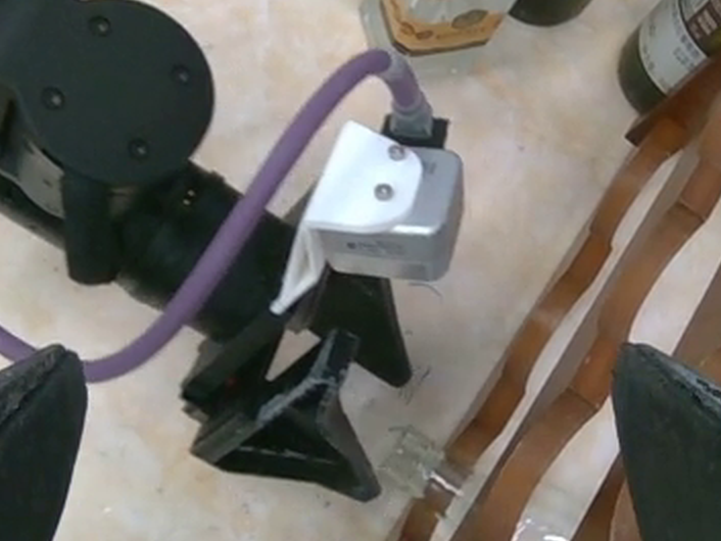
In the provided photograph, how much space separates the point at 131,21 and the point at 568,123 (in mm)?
344

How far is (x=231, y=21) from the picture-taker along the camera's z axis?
518mm

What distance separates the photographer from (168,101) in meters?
0.261

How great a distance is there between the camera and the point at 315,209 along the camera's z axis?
0.286m

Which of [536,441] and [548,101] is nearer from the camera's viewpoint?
[536,441]

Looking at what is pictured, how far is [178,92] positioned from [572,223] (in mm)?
319

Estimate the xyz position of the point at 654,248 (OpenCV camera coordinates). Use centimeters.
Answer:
(12.5, -1.0, 37.4)

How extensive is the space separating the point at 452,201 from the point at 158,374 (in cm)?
23.1

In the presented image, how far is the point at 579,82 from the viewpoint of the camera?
55.1 cm

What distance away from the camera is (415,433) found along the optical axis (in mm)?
450

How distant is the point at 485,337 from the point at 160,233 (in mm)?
232

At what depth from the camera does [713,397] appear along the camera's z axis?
11.7 cm

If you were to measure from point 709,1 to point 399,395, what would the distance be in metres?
0.264

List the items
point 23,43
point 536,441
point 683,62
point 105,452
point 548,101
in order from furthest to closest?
1. point 548,101
2. point 683,62
3. point 105,452
4. point 536,441
5. point 23,43

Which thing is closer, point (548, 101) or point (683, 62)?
point (683, 62)

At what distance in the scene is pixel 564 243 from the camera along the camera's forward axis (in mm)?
520

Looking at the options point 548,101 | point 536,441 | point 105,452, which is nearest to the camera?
point 536,441

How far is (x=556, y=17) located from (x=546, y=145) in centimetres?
8.3

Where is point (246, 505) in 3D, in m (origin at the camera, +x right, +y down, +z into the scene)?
(-0.057, 0.118, 0.448)

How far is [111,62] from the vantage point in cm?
25.5

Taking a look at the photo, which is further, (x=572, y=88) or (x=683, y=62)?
(x=572, y=88)

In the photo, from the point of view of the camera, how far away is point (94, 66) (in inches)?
9.98

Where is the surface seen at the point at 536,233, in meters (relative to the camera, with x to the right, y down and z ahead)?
(0.103, -0.022, 0.518)
